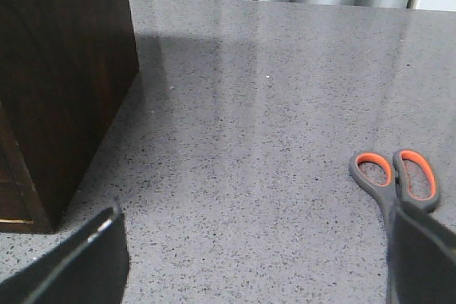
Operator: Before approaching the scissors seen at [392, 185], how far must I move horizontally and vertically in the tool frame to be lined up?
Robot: 12.0 cm right, 11.0 cm down
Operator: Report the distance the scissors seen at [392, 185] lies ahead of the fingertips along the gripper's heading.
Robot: 22.0 cm
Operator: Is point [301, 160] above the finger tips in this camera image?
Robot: yes
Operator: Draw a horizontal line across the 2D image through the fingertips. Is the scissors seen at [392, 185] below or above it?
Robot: above
